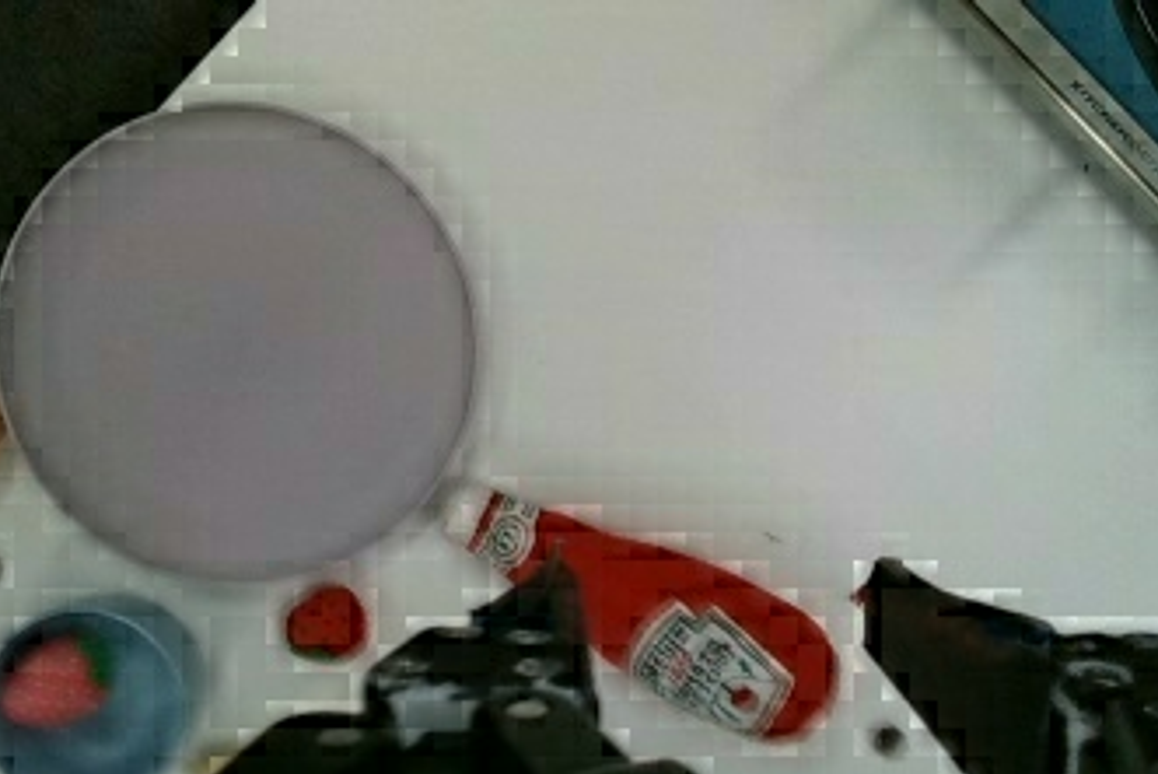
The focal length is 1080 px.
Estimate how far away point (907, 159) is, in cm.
58.6
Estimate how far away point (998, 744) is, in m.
0.139
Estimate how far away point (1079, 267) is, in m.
0.587
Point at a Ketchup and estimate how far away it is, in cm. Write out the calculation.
Pixel: (690, 628)
Opposite edges: (448, 511), (827, 701)
Span in pixels = √((827 - 448)² + (701 - 511)²) = 424 px
Real span ≈ 21.5 cm
Depth = focal length · real span / span in pixels = 1080 · 21.5 / 424 = 54.8 cm
